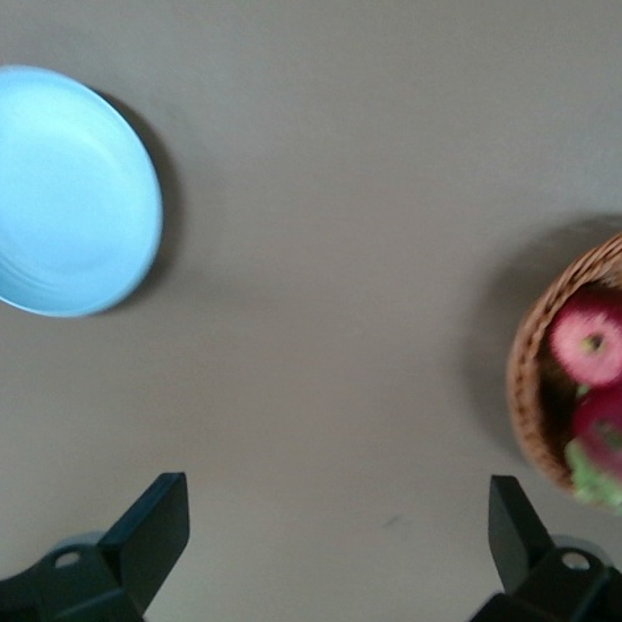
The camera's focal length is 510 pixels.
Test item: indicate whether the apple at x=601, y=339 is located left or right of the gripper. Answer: Right.
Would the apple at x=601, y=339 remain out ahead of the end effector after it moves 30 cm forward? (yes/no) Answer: No.
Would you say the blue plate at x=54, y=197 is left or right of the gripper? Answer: Left.
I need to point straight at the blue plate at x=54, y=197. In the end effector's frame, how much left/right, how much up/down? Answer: 10.3 in left, then 5.4 in up.
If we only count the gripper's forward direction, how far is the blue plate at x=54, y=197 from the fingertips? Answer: 11.2 in.
